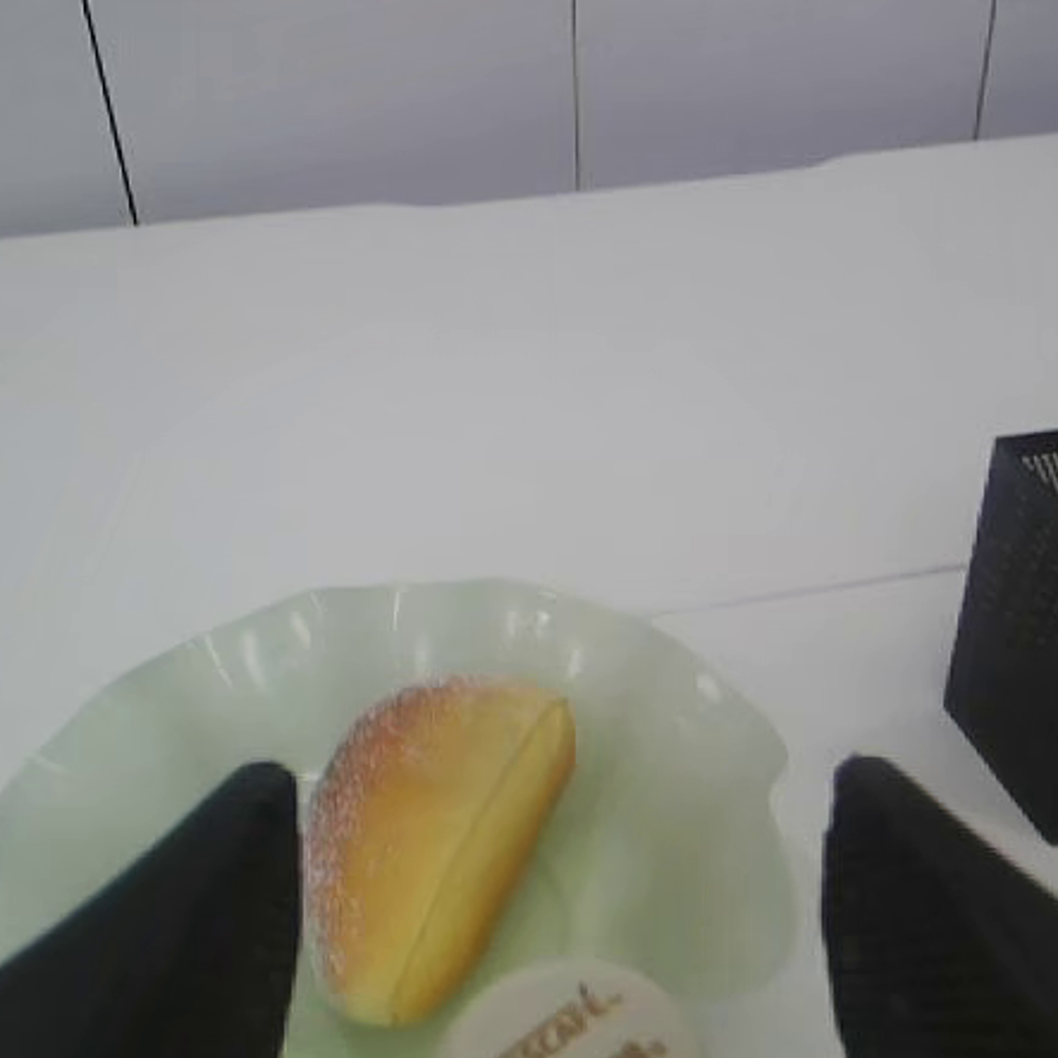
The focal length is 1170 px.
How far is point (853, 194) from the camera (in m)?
0.925
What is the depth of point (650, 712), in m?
0.366
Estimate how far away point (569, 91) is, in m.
1.056
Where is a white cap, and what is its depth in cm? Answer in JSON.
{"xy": [576, 1056], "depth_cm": 12.9}
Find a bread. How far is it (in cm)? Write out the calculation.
Pixel: (438, 789)
Edge pixels: (335, 1002), (491, 682)
Apparent size = √((491 - 335)² + (1002 - 682)²) = 356 px
Physical size ≈ 9.7 cm
Distance from the camera = focal length · physical size / apparent size = 1170 · 9.7 / 356 = 31.9 cm
